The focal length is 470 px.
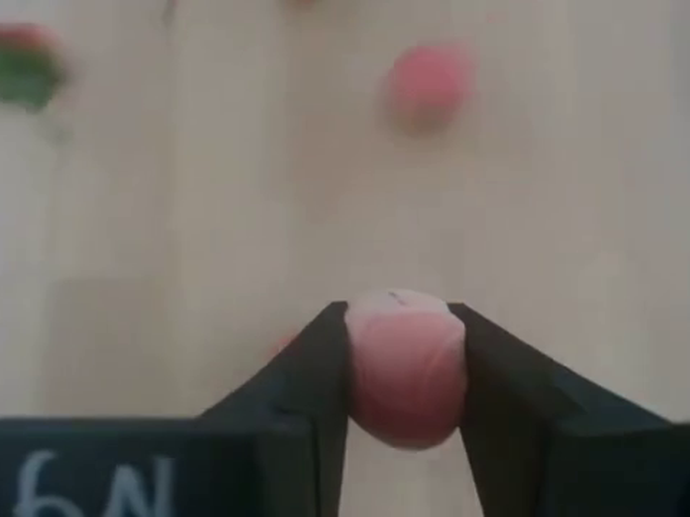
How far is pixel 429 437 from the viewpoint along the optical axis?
0.092 metres

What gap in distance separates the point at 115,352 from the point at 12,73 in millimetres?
116

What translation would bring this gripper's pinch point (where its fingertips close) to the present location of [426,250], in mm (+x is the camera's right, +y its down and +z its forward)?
(22, -22, 86)

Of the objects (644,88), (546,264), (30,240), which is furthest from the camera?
(644,88)

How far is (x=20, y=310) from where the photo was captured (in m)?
0.173

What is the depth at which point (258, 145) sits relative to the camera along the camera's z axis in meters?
0.196

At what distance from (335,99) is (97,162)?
0.102m

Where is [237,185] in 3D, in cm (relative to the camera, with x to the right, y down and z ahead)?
(-4.4, -3.0, 19.2)

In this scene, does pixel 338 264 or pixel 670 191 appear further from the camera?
pixel 670 191

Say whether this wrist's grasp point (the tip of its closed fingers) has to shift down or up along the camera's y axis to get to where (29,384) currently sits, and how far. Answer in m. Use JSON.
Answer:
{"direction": "down", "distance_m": 0.027}

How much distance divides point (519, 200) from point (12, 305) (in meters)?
0.207

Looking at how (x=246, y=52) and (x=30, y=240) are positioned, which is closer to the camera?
(x=30, y=240)

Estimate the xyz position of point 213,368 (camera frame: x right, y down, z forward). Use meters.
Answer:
(-0.049, 0.041, 0.176)

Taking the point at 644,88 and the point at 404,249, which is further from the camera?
the point at 644,88

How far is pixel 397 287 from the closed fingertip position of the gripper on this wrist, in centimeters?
8.2

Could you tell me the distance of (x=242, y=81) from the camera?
7.95 inches

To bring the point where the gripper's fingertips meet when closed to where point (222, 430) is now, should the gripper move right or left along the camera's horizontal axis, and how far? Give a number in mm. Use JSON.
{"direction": "left", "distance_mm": 21}

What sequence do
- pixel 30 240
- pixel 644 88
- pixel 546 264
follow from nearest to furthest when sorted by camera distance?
pixel 30 240 → pixel 546 264 → pixel 644 88

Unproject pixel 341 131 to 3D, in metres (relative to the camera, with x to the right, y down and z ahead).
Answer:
(-0.002, -0.055, 0.202)

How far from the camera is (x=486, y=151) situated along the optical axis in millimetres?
207

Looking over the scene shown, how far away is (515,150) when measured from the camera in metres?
0.209

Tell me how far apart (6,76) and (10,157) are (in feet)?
0.101

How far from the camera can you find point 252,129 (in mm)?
198

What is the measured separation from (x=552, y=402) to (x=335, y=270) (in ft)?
0.429

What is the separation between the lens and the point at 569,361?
0.626 feet

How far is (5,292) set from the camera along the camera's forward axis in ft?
0.570

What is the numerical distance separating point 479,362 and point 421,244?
119 millimetres
